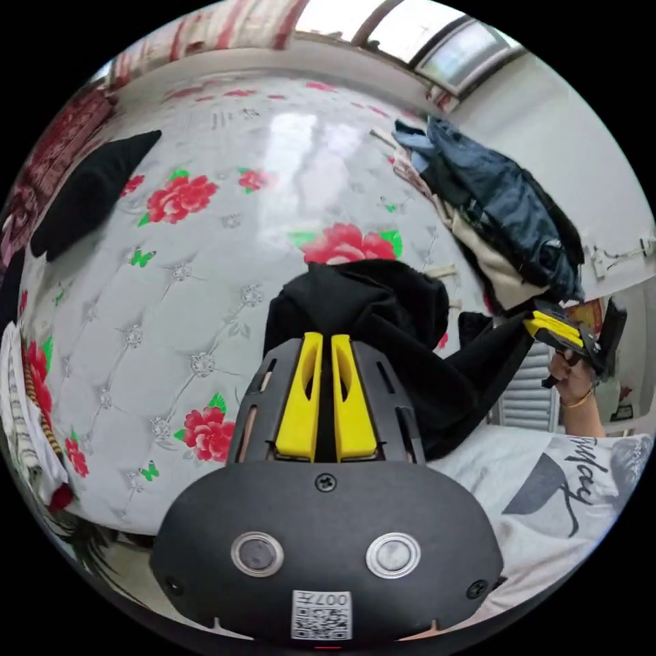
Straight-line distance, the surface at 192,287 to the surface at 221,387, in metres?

0.143

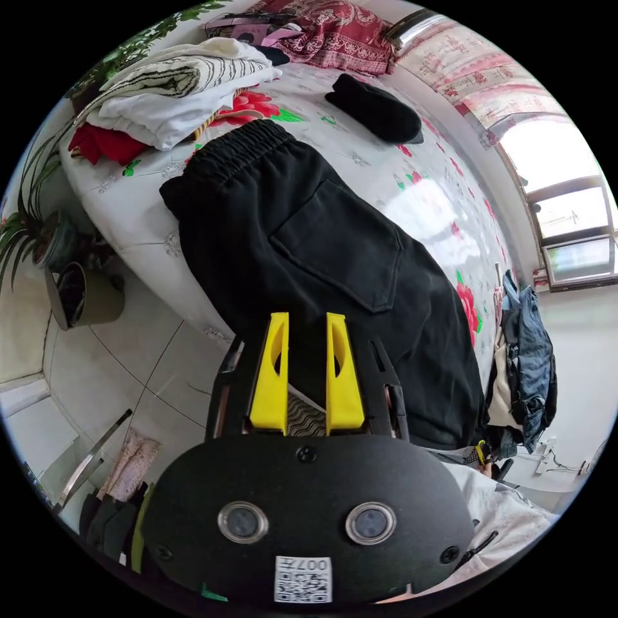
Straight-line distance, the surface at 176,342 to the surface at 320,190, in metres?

0.946

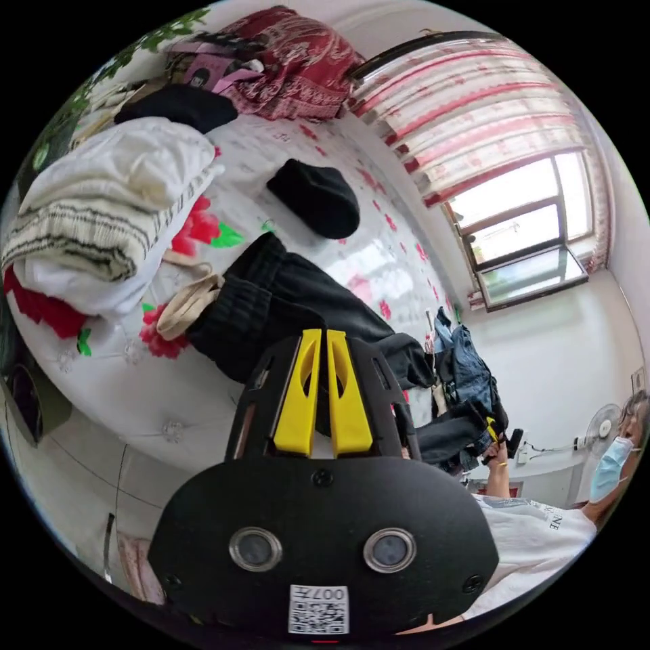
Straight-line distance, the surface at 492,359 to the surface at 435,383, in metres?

1.514

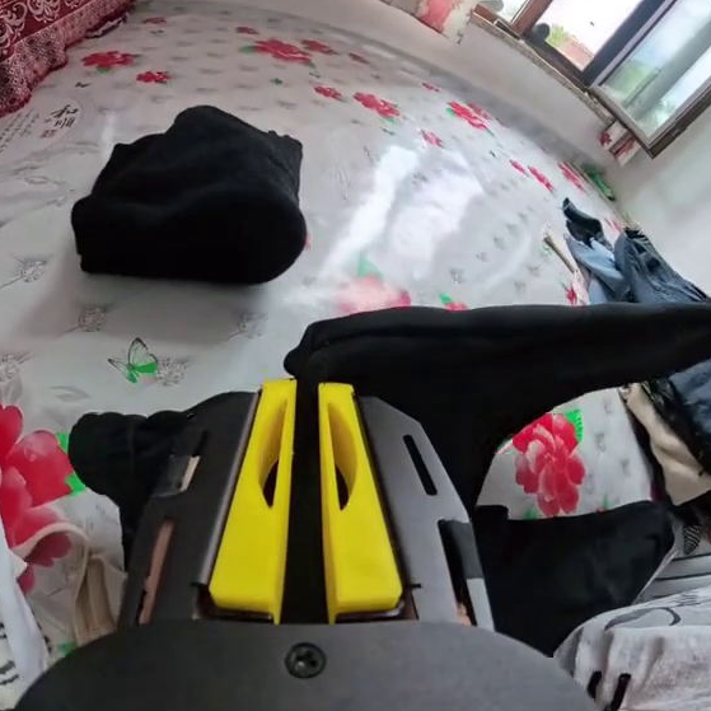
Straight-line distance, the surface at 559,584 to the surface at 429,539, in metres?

0.521

